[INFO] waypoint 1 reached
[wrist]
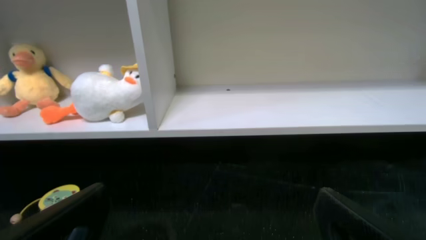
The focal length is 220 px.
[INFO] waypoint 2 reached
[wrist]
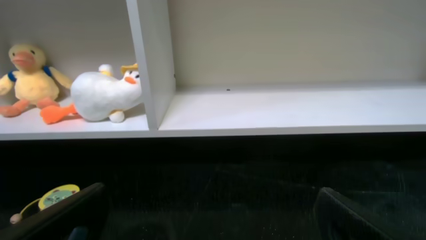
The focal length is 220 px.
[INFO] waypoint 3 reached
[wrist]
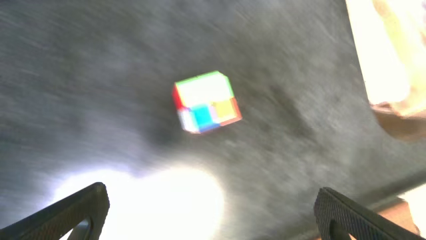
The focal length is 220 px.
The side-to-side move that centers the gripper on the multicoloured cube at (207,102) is 0.3 inches left.
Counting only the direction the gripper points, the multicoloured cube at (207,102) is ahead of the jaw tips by 5.5 inches.
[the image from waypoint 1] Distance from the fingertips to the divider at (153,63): 10.0 inches.
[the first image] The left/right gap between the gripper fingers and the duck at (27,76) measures 13.0 inches left.
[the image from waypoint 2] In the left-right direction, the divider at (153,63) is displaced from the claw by 3.5 inches left.
